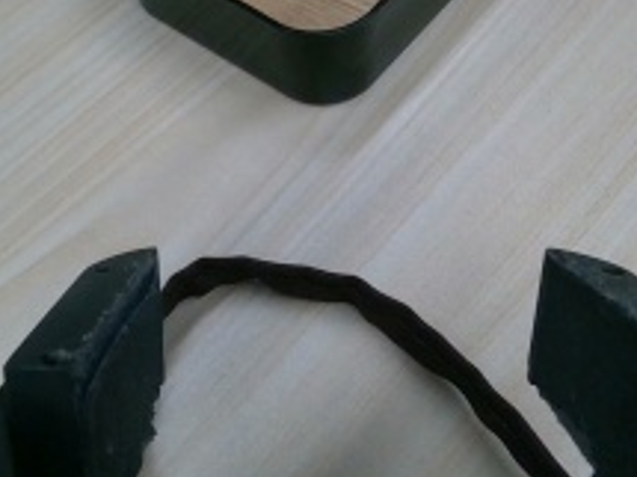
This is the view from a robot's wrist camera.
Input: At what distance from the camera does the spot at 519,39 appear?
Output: about 206 millimetres
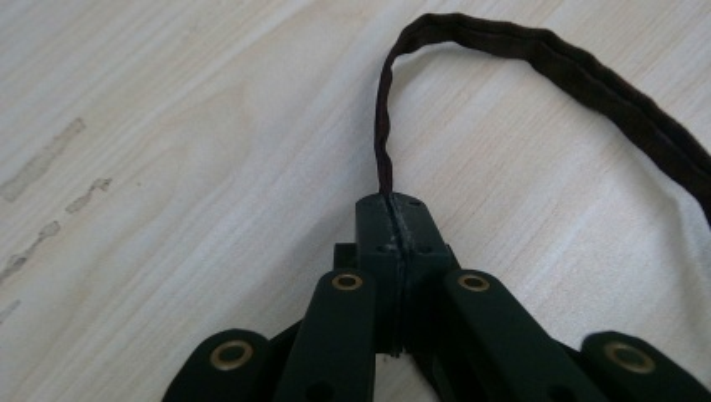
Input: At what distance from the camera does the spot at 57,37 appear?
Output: about 143 millimetres
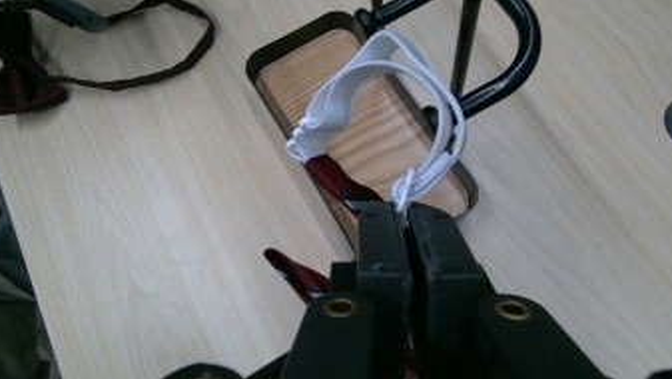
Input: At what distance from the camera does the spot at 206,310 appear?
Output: about 321 millimetres
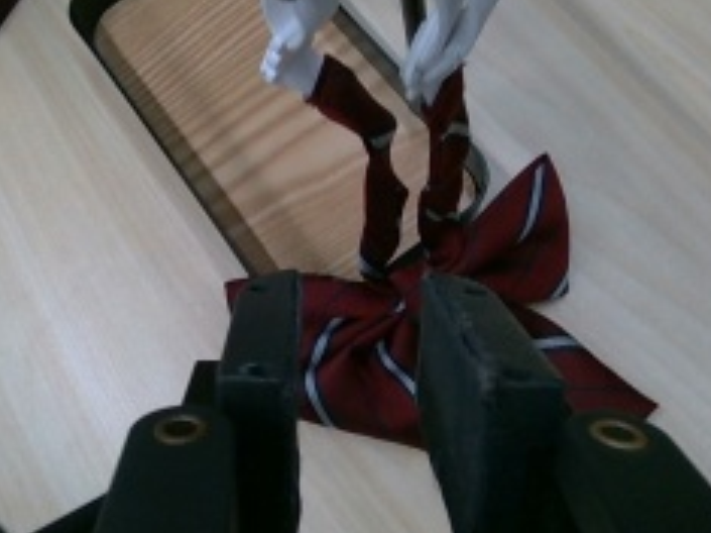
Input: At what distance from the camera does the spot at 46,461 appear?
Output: about 267 millimetres
